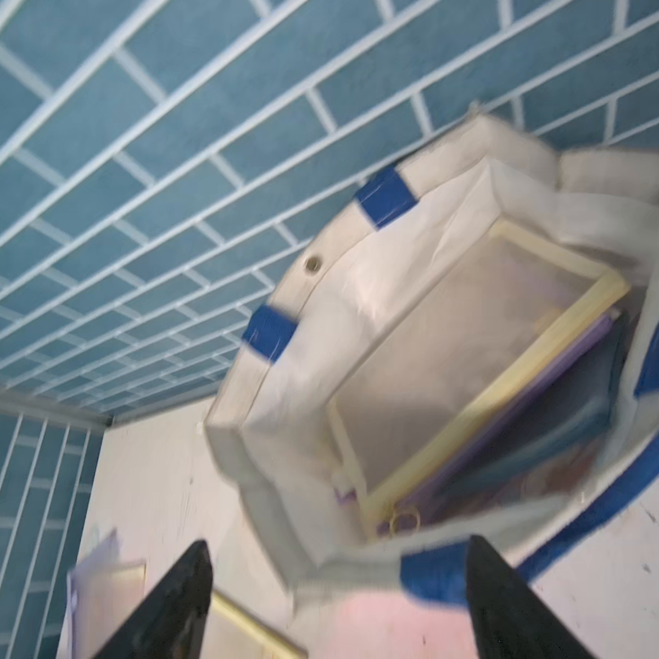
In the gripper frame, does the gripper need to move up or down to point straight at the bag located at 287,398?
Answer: Down.
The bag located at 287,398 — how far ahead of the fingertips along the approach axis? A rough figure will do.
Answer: 20 centimeters.
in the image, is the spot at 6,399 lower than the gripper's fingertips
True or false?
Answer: False.
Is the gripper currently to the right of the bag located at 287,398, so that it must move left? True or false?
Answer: True.
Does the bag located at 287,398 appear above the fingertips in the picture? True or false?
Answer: True.
